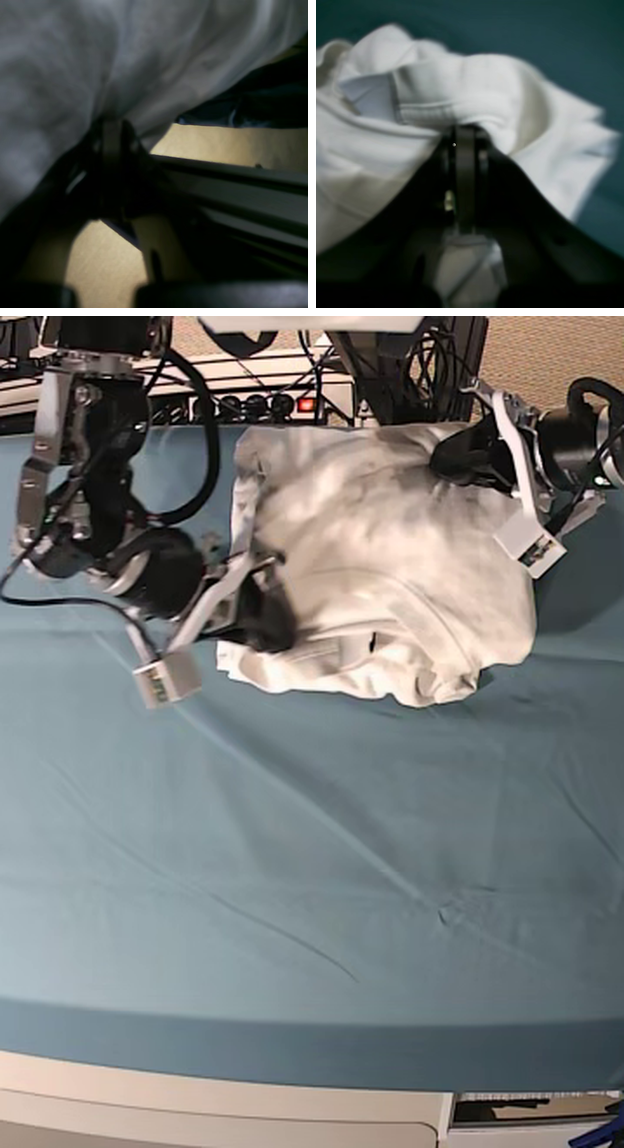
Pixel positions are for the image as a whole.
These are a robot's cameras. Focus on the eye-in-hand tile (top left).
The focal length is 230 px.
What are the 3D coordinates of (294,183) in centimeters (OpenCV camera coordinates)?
(9.5, 2.1, 18.0)

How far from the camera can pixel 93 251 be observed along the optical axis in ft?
3.518

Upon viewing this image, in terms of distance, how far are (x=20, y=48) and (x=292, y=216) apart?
6.95 inches

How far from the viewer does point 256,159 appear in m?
2.071

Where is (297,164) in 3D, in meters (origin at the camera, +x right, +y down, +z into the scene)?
(1.424, 0.113, 2.652)

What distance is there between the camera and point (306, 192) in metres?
0.170

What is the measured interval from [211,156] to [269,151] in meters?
0.808

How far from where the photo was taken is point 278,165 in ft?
7.760

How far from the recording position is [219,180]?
0.668 feet

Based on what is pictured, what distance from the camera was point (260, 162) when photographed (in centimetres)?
213.1

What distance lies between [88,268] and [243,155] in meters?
1.412

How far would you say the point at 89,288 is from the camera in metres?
1.074

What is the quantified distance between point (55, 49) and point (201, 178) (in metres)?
0.157

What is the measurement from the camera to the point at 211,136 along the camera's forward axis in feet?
5.265

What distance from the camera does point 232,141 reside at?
178.8 centimetres

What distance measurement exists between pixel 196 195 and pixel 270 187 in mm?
51

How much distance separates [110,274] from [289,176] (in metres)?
1.176

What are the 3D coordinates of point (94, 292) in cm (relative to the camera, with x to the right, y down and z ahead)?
(-29.2, 67.9, 109.4)
